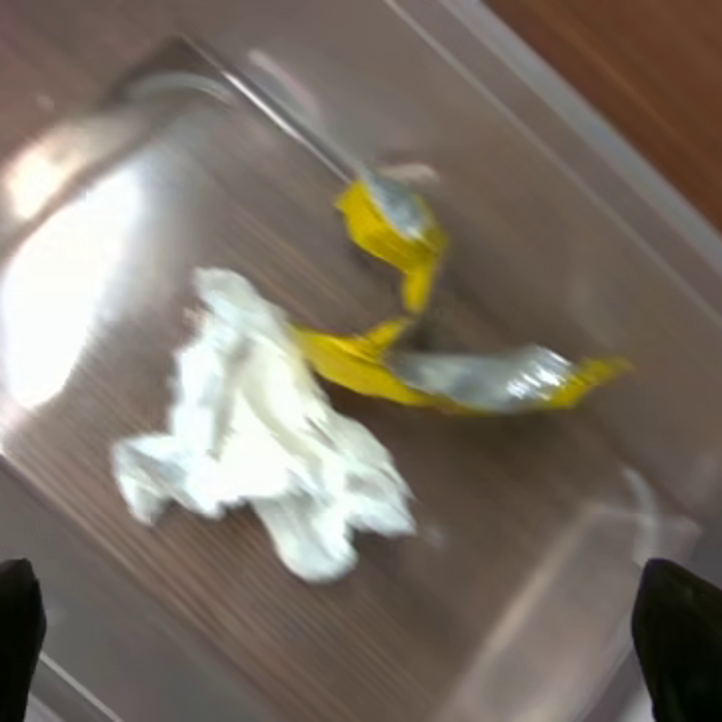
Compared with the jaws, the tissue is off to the left.
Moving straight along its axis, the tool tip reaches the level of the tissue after 0.093 m.
